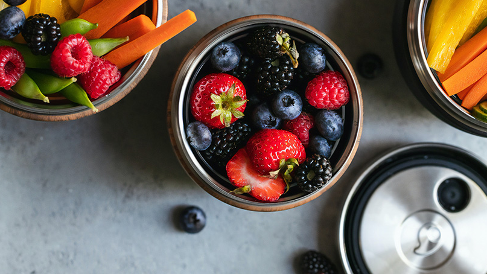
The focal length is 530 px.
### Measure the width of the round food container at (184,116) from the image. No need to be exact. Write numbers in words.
eleven centimetres

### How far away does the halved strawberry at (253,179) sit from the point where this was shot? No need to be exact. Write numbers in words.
twenty-eight centimetres

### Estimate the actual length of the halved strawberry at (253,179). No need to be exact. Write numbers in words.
three centimetres

